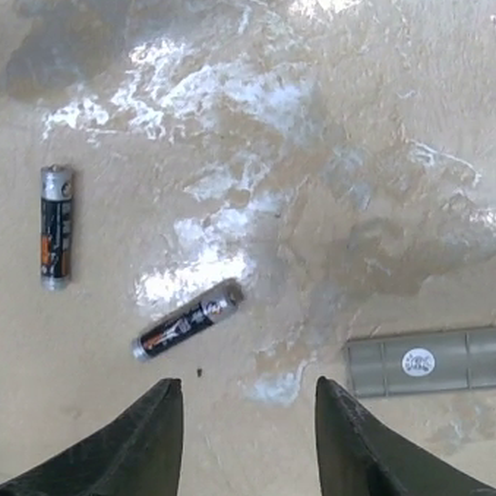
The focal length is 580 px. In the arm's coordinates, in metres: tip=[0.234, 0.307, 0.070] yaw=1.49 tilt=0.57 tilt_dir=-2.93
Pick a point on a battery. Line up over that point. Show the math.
Battery: at (54, 176)
Spot straight below the gripper: (280, 317)
Gap right in the picture ≈ -0.074 m
Gap up in the picture ≈ 0.049 m
Picture right, in the arm's axes = (cos(yaw), sin(yaw)) = (cos(1.49), sin(1.49)) = (0.081, 0.997)
Picture up, in the arm's axes = (-sin(yaw), cos(yaw)) = (-0.997, 0.081)
Move = gap right × picture right + gap up × picture up = -0.074 × (0.081, 0.997) + 0.049 × (-0.997, 0.081) = (-0.055, -0.070) m
Target = tip + move = (0.234, 0.307) + (-0.055, -0.070) = (0.179, 0.237) m
Distance to move = √((-0.055)² + (-0.070)²) = 0.089 m
Lined up to begin with (within 0.02 m)? 0.089 ≥ 0.02, so no
